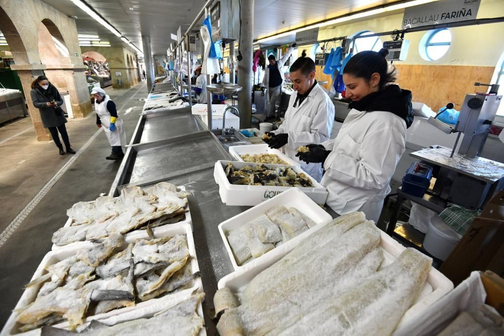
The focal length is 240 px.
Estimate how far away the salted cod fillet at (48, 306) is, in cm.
87.7
